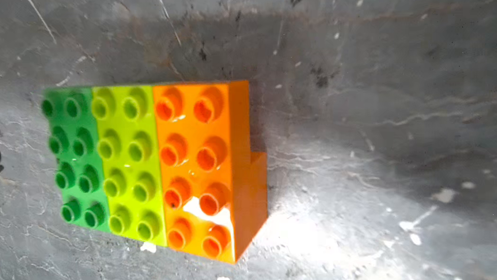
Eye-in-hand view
A ruler laid along the green brick at <124, 106> would read about 6 centimetres.
The green brick at <124, 106> appears at a camera distance of 12 centimetres.
